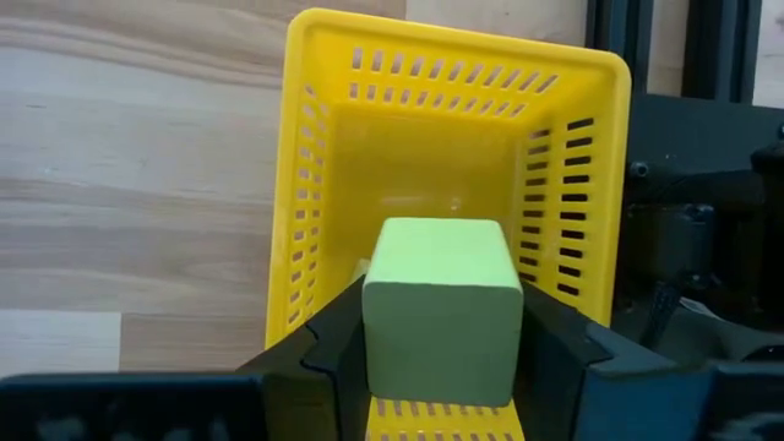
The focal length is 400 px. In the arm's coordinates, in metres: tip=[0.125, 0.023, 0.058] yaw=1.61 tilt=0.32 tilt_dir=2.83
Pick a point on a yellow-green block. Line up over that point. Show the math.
Yellow-green block: at (441, 308)
Going straight down, the gripper lands at: (439, 289)
Error right in the image ≈ -0.007 m
Error up in the image ≈ 0.004 m
Image right, in the arm's axes = (cos(yaw), sin(yaw)) = (cos(1.61), sin(1.61)) = (-0.039, 0.999)
Image up, in the arm's axes = (-sin(yaw), cos(yaw)) = (-0.999, -0.039)
Move = error right × image right + error up × image up = -0.007 × (-0.039, 0.999) + 0.004 × (-0.999, -0.039) = (-0.004, -0.007) m
New position = tip + move = (0.125, 0.023) + (-0.004, -0.007) = (0.121, 0.016) m
Length of the move = √((-0.004)² + (-0.007)²) = 0.008 m
Lined up before the move (within 0.02 m)? 0.008 < 0.02, so yes
